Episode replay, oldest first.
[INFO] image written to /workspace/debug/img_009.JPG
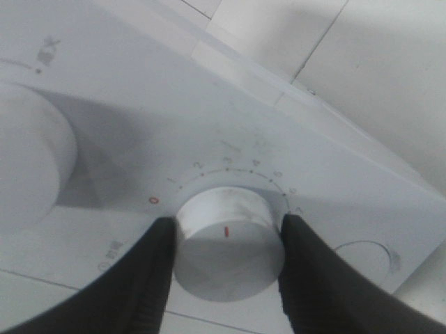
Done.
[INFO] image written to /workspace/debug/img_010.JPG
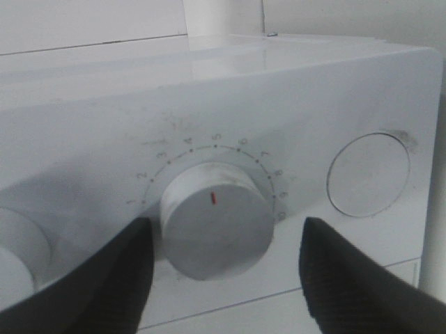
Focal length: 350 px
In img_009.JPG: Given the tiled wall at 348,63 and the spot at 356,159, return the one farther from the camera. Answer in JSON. {"answer": "tiled wall at 348,63"}
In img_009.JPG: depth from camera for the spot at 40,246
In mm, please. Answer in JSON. {"answer_mm": 118}
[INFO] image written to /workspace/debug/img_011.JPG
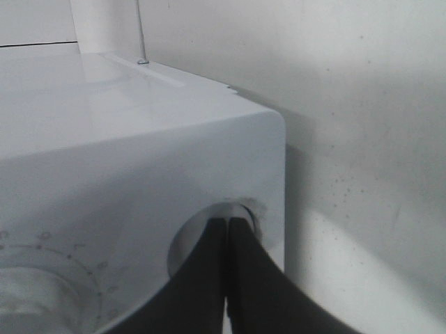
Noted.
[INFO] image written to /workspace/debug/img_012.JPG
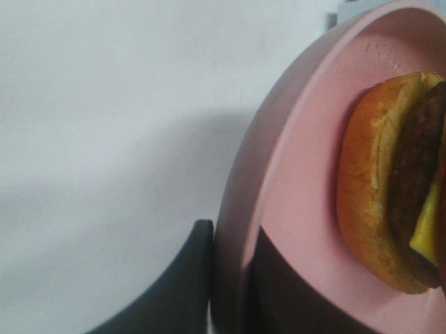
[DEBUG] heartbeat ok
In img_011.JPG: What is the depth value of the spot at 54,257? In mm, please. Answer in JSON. {"answer_mm": 95}
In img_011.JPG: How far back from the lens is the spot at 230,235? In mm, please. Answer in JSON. {"answer_mm": 104}
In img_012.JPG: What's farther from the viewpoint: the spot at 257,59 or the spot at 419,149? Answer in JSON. {"answer": "spot at 257,59"}
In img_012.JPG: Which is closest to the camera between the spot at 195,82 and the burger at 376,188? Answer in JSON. {"answer": "burger at 376,188"}
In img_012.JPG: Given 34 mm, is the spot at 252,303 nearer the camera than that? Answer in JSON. {"answer": false}
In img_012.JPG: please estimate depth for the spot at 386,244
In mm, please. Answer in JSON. {"answer_mm": 137}
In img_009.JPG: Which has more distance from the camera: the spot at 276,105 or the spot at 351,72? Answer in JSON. {"answer": "spot at 351,72"}
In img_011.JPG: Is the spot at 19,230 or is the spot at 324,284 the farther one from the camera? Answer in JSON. {"answer": "spot at 324,284"}
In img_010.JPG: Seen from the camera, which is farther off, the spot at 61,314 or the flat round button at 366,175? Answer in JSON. {"answer": "flat round button at 366,175"}
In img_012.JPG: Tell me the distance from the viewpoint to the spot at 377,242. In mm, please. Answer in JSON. {"answer_mm": 137}
